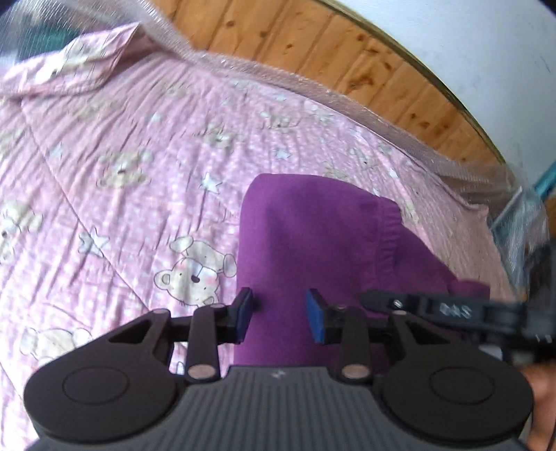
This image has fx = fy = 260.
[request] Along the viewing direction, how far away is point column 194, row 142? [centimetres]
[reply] 26.8 centimetres
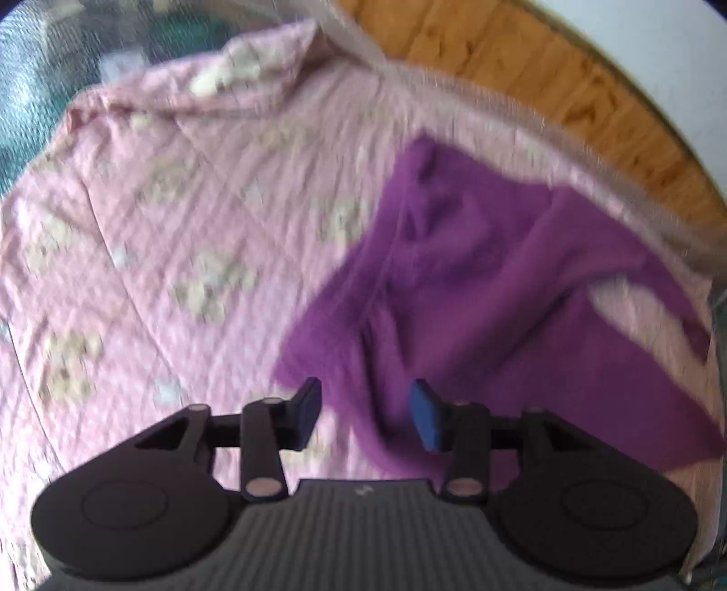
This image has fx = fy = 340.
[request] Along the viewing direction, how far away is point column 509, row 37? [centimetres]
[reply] 34.5 centimetres
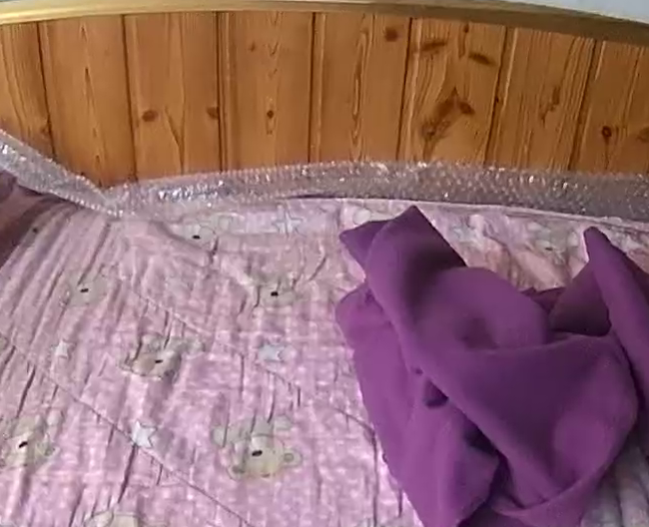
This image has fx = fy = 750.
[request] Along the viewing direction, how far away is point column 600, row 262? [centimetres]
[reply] 58.9 centimetres
